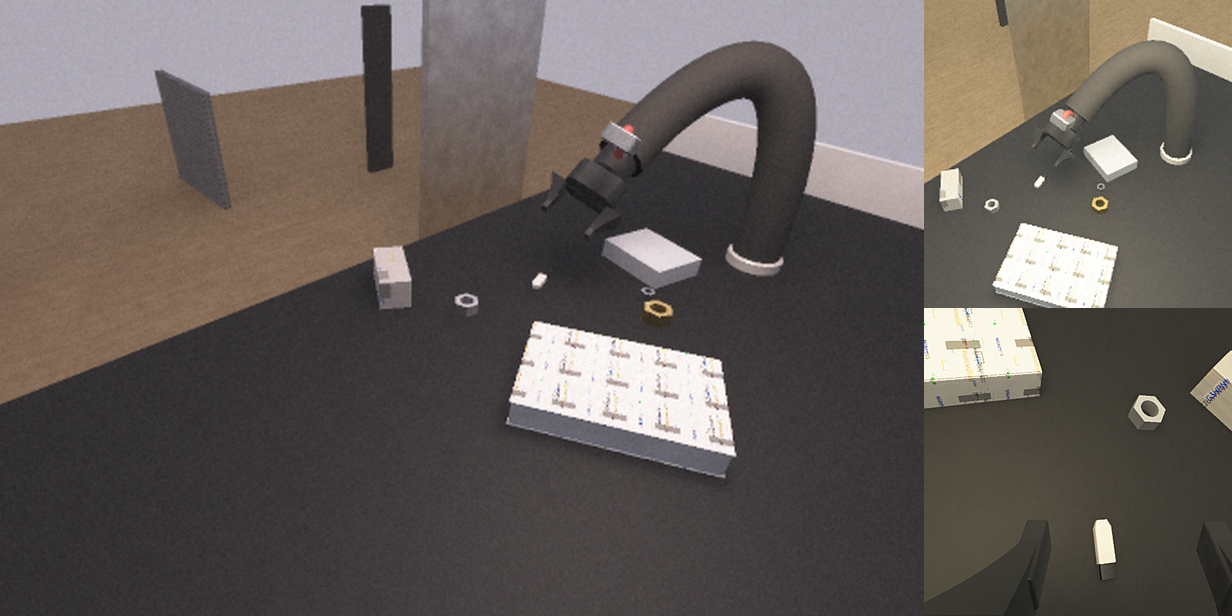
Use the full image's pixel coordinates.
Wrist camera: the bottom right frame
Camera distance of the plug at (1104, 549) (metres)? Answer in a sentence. The plug at (1104, 549) sits about 0.216 m away.
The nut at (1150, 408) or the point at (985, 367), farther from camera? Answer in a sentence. The more distant is the nut at (1150, 408).
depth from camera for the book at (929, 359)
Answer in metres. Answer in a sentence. The depth is 0.223 m.
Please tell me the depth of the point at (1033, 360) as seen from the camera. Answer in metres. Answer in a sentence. That's 0.244 m.
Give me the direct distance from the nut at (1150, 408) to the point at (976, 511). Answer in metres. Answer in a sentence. My estimate is 0.198 m.
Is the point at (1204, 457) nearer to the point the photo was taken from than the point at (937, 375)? No
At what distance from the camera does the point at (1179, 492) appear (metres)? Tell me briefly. 0.262 m or so.
